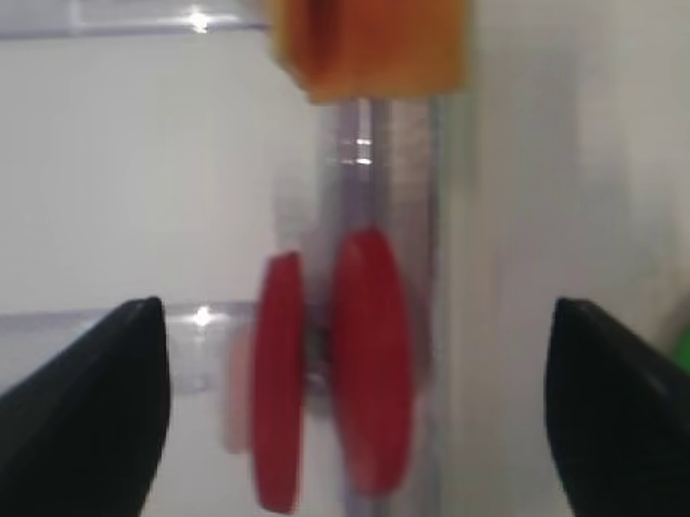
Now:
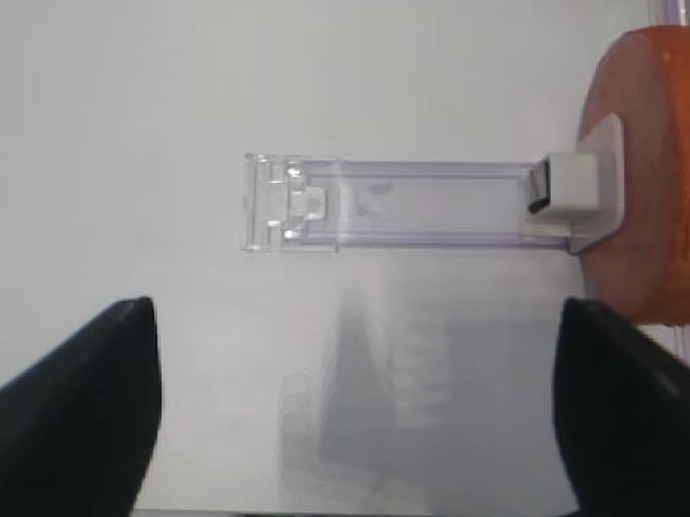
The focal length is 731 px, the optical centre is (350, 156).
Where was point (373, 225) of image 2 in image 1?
out of view
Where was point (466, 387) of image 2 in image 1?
out of view
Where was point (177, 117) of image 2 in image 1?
out of view
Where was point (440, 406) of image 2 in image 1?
out of view
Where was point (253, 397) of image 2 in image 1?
out of view
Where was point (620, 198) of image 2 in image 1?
out of view
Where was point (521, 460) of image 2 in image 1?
out of view
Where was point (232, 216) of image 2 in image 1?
out of view
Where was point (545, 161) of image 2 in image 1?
out of view
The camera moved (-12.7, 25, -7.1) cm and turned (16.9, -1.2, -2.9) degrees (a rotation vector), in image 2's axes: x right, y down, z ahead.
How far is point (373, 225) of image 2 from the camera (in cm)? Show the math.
In image 1: out of view, so can't triangulate
Depth by eye ~ 28.0 cm
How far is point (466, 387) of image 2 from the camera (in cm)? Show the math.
In image 1: out of view, so can't triangulate
Depth by eye ~ 26.5 cm
